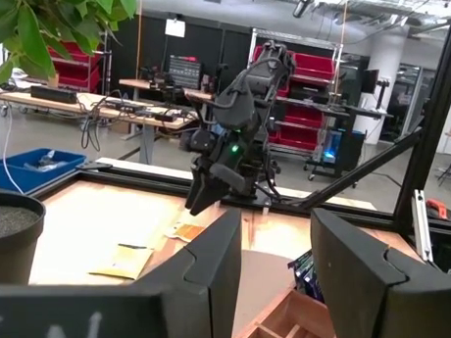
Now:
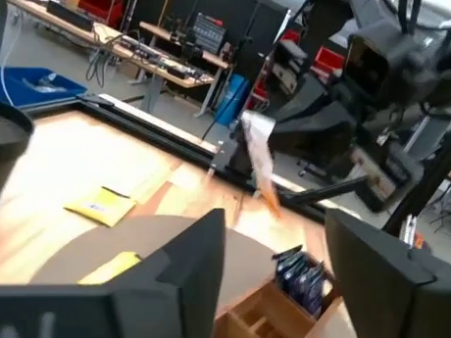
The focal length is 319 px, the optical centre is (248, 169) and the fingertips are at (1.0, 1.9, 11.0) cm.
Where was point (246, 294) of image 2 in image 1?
[272, 306]
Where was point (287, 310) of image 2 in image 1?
[316, 312]
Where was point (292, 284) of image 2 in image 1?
[313, 286]
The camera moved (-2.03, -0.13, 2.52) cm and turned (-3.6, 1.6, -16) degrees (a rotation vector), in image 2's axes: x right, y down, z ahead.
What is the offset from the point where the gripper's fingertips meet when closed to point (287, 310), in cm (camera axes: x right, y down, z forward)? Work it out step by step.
Same point in image 1: (316, 312)
Lens distortion: small
Corrected for the turn = (316, 312) rotated by (3.6, -1.6, 16) degrees = (267, 300)
Shift in x = 267 − 287 = -20 px
Pixels from centre = 267 − 248 = 19 px
Depth = (focal length × move right − pixels from centre × move ahead) / shift = (319 × (-2.03) − 19 × 2.52) / (-20) = (-647.57 − 47.88) / (-20) = -695.45 / (-20) = 34.8 cm
Right of the camera = (x − centre x) × depth / focal length = (287 − 248) × 34.8 / 319 = 4.3 cm
Down from the camera = (y − centre y) × depth / focal length = (310 − 169) × 34.8 / 319 = 15.4 cm
Offset = (right, down, depth) − fingertips = (4.3, 15.4, 34.8) − (1.0, 1.9, 11.0) = (3.3, 13.5, 23.8) cm
Between the fingers? no
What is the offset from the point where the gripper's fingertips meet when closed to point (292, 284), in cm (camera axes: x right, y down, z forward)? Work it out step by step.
Same point in image 1: (313, 286)
Lens distortion: small
Corrected for the turn = (313, 286) rotated by (3.6, -1.6, 16) degrees = (272, 275)
Shift in x = 272 − 292 = -20 px
Pixels from centre = 272 − 248 = 24 px
Depth = (focal length × move right − pixels from centre × move ahead) / shift = (319 × (-2.03) − 24 × 2.52) / (-20) = (-647.57 − 60.48) / (-20) = -708.05 / (-20) = 35.4 cm
Right of the camera = (x − centre x) × depth / focal length = (292 − 248) × 35.4 / 319 = 4.9 cm
Down from the camera = (y − centre y) × depth / focal length = (284 − 169) × 35.4 / 319 = 12.8 cm
Offset = (right, down, depth) − fingertips = (4.9, 12.8, 35.4) − (1.0, 1.9, 11.0) = (3.9, 10.9, 24.4) cm
Between the fingers? no
